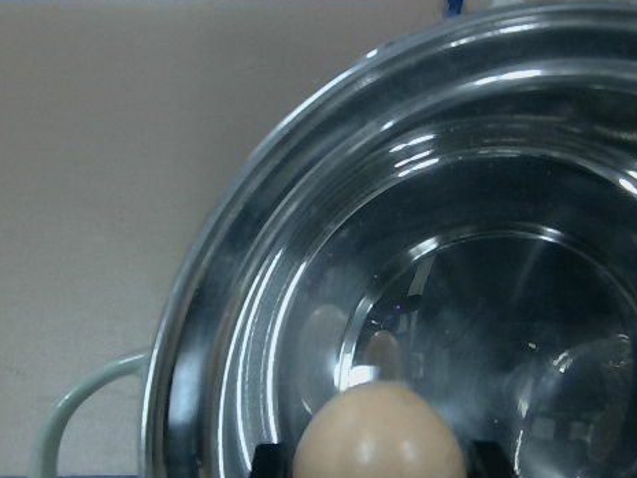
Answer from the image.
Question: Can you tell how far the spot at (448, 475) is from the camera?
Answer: roughly 14.1 cm

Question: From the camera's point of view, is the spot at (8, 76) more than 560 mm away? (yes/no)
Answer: no

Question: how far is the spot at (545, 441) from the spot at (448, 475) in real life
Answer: roughly 14.3 cm

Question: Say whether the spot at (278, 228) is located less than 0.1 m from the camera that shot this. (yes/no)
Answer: no

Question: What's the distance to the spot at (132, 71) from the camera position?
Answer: roughly 30.3 cm

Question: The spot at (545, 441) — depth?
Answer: roughly 26.3 cm

